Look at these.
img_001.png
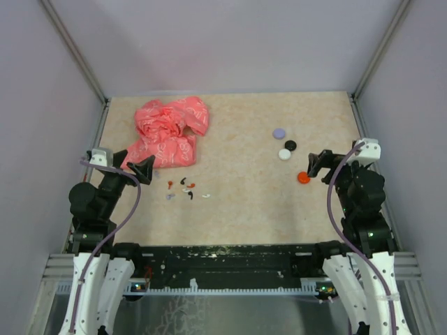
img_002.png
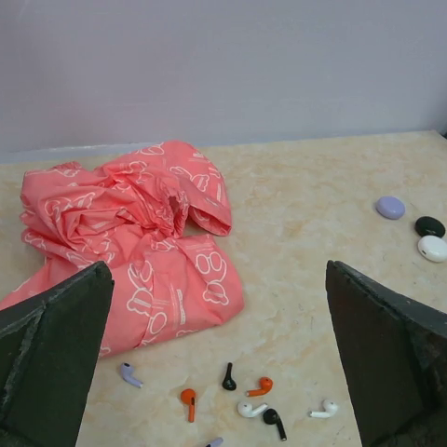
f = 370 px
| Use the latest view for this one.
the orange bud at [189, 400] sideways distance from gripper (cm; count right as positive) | -3.1 |
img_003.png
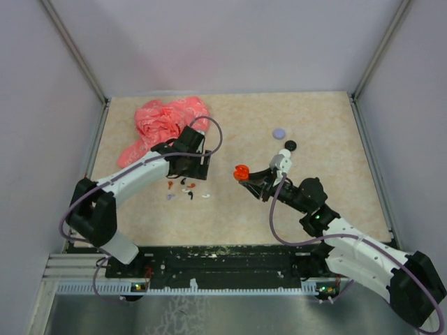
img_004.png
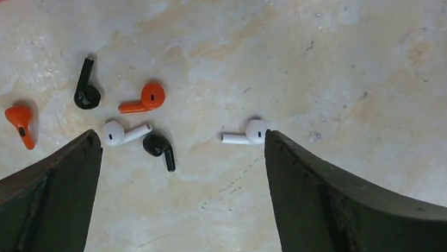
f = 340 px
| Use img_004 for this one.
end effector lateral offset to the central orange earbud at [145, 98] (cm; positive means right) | -2.5 |
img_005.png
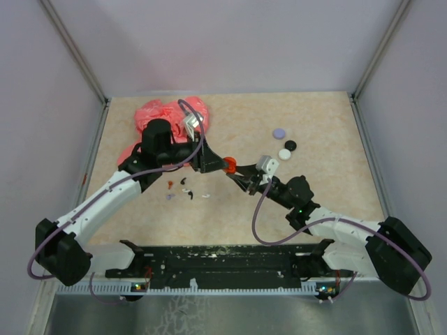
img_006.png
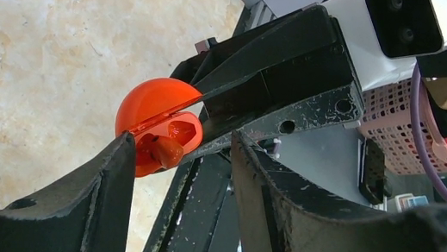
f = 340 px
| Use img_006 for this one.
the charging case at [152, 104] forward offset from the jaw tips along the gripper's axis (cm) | 1.1 |
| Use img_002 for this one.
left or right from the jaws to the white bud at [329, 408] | right |
